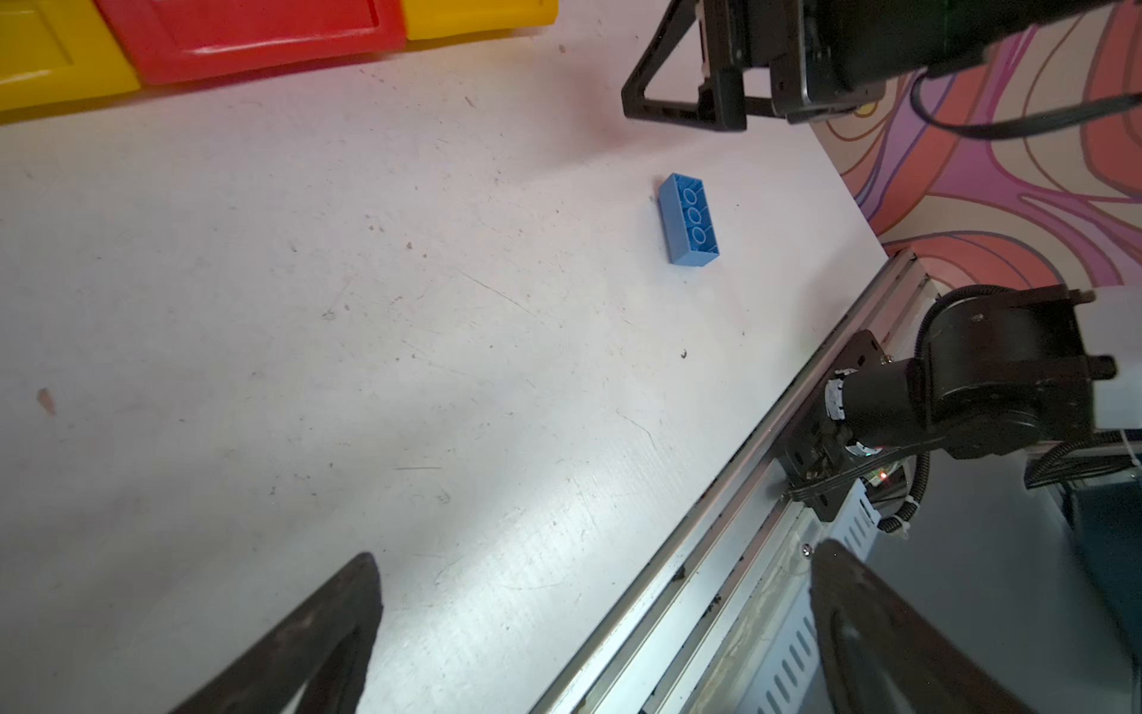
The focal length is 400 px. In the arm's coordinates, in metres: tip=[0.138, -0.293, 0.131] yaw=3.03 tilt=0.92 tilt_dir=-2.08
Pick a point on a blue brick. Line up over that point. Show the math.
Blue brick: at (684, 206)
Going straight down, the gripper lands at: (457, 544)
Offset right in the picture ≈ 0.148 m
Offset up in the picture ≈ 0.222 m
Picture right, in the arm's axes = (cos(yaw), sin(yaw)) = (cos(3.03), sin(3.03)) = (-0.994, 0.111)
Picture up, in the arm's axes = (-sin(yaw), cos(yaw)) = (-0.111, -0.994)
Move = offset right * picture right + offset up * picture up = 0.148 * (-0.994, 0.111) + 0.222 * (-0.111, -0.994) = (-0.172, -0.204) m
New position = tip + move = (0.138, -0.293) + (-0.172, -0.204) = (-0.034, -0.497) m
Length of the move = sqrt((-0.172)^2 + (-0.204)^2) = 0.267 m
Lined up already (within 0.02 m)? 0.267 >= 0.02, so no
